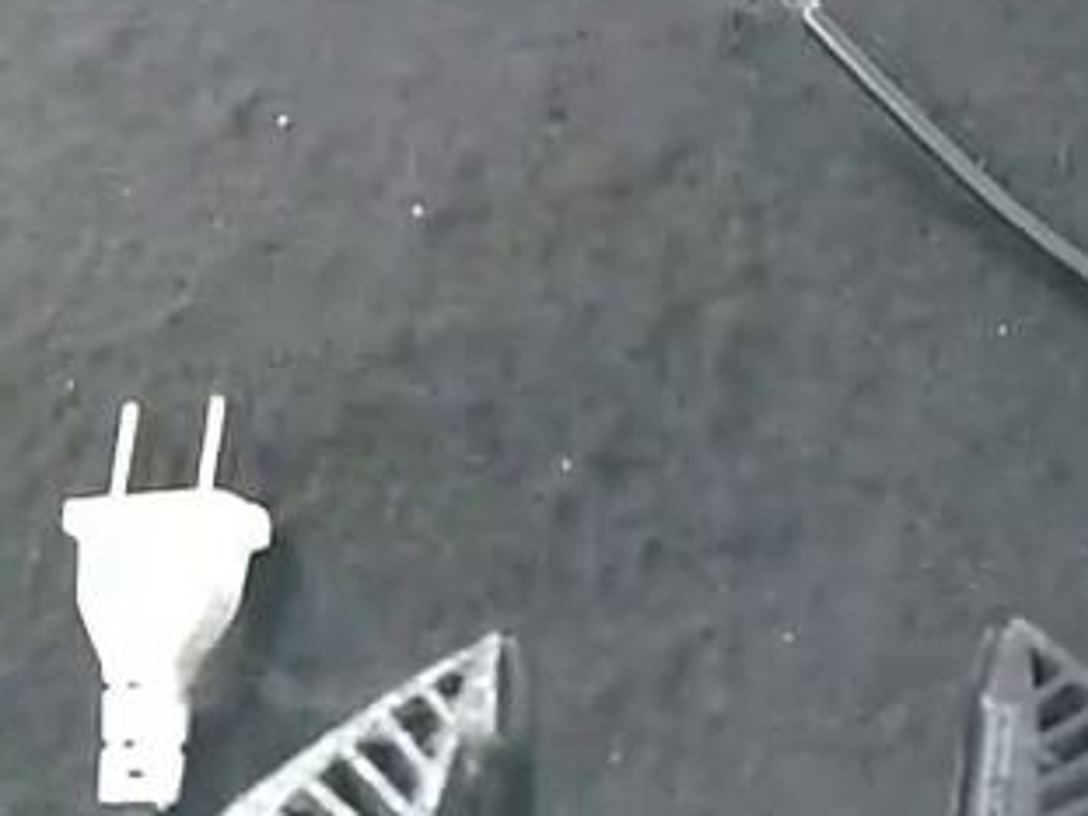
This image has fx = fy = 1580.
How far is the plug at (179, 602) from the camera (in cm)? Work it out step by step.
True size ≈ 2.0 cm
Edge pixels: (81, 616), (244, 593)
Apparent size = √((244 - 81)² + (616 - 593)²) = 165 px
Distance = focal length · true size / apparent size = 1580 · 2.0 / 165 = 19.2 cm
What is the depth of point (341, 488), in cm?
21.0
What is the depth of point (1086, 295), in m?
0.20
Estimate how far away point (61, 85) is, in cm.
24.7
